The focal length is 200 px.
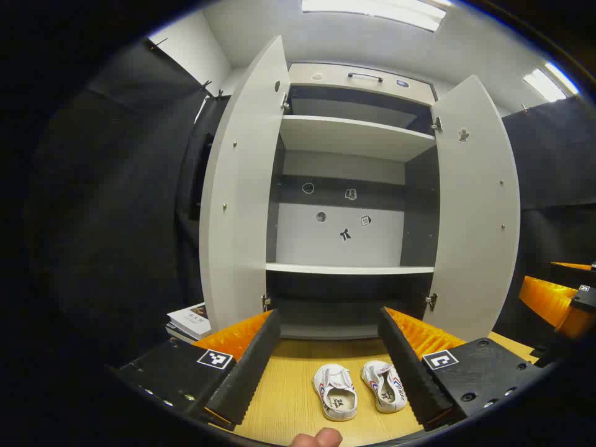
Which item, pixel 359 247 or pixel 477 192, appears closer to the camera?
pixel 477 192

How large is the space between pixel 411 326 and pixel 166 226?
39.90 inches

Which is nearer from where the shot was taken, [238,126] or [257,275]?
[238,126]

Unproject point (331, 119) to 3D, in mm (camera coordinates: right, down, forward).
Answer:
(79, -323, 469)

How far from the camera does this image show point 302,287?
67.1cm

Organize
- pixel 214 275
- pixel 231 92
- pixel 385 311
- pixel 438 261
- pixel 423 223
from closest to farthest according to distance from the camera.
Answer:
1. pixel 385 311
2. pixel 214 275
3. pixel 438 261
4. pixel 423 223
5. pixel 231 92

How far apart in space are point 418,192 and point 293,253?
19.58 inches

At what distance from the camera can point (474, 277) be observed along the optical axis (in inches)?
10.16

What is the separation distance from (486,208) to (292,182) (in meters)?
0.617

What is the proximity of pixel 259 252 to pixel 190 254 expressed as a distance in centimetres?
67.8

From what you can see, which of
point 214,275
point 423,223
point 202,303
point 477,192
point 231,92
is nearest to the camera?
point 214,275

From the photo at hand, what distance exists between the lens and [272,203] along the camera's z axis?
56.9 cm

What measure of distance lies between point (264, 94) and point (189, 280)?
0.984 metres

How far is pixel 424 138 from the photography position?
0.442 metres

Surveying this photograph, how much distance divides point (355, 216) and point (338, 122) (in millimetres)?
376

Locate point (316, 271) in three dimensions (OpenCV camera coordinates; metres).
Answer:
(0.038, 0.121, 0.427)

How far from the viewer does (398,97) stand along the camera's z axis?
452 millimetres

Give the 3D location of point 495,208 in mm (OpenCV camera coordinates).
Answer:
(347, -34, 222)

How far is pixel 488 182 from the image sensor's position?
237 mm

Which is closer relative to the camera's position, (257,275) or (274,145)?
(257,275)

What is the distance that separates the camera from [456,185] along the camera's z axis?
349mm

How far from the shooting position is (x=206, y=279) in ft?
0.688

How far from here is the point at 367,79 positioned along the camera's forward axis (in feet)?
1.496
